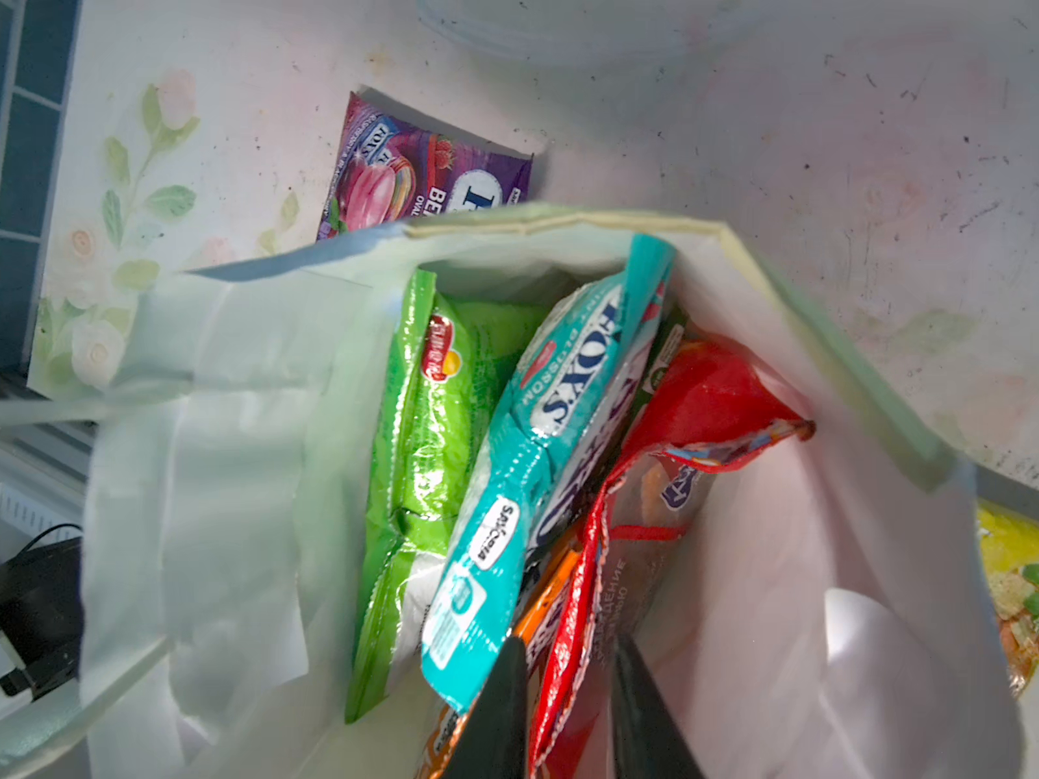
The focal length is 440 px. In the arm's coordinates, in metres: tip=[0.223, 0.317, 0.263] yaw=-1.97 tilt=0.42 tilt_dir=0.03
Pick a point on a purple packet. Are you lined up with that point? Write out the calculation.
Purple packet: pixel (406, 171)
Spot straight below the gripper: (618, 447)
Gap right in the image ≈ -0.156 m
Gap up in the image ≈ 0.190 m
Image right, in the arm's axes = (cos(yaw), sin(yaw)) = (cos(-1.97), sin(-1.97)) = (-0.389, -0.921)
Image up, in the arm's axes = (-sin(yaw), cos(yaw)) = (0.921, -0.389)
Move = gap right × image right + gap up × image up = -0.156 × (-0.389, -0.921) + 0.190 × (0.921, -0.389) = (0.236, 0.070) m
Goal = tip + move = (0.223, 0.317) + (0.236, 0.070) = (0.459, 0.387) m
Length of the move = √(0.236² + 0.070²) = 0.246 m
Lined up (within 0.02 m)? 0.246 ≥ 0.02, so no
